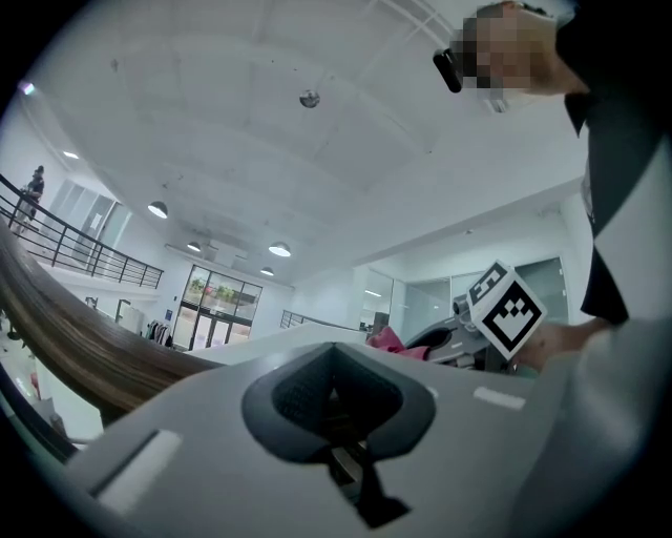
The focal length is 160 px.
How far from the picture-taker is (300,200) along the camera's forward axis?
341.8 cm

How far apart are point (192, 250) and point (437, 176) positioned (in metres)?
7.431

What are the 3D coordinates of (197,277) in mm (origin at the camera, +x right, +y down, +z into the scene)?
(-5520, 418, 5342)

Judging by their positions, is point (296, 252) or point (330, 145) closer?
point (330, 145)

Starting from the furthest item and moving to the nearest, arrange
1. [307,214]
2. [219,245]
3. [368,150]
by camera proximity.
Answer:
1. [219,245]
2. [307,214]
3. [368,150]

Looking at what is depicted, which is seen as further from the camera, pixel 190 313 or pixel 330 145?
pixel 190 313

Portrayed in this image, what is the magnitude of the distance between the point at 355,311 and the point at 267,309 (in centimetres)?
474.3

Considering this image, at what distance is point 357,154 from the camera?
2241 mm

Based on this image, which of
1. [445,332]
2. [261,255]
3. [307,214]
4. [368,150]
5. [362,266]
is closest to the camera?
[445,332]

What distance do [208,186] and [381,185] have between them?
162.38 inches

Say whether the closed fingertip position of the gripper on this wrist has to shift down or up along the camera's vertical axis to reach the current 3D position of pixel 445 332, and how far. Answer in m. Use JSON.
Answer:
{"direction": "down", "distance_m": 0.042}

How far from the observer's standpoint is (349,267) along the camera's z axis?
3.222 metres

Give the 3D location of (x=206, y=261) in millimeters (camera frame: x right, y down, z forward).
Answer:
(-4792, -252, 5083)

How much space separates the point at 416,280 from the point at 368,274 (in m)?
1.287

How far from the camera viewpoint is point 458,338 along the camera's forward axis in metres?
0.158

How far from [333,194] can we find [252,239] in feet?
11.848

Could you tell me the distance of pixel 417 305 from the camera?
3.290 meters

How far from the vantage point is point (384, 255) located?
7.326 ft

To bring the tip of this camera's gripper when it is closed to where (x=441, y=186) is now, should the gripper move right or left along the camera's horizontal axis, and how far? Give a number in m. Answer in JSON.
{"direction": "right", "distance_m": 1.215}

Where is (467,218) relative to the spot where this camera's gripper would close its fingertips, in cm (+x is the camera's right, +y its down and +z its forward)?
(120.4, -50.1, 102.5)

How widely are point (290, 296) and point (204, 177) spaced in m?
5.345

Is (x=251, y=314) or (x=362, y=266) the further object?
(x=251, y=314)

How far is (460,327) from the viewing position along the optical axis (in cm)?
17.4

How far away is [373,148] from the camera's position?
2081mm

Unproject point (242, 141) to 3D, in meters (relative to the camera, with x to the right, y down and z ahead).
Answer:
(-1.602, -2.240, 2.129)

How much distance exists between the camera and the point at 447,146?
1433mm

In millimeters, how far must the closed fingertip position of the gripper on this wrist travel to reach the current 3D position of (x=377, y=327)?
1891
